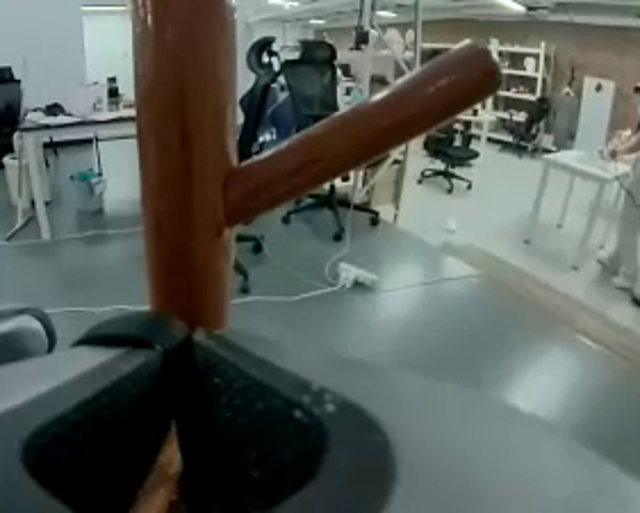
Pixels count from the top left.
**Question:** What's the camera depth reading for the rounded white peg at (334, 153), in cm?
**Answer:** rounded white peg not visible

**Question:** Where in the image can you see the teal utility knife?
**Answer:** not in view

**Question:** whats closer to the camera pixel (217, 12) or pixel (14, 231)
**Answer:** pixel (217, 12)

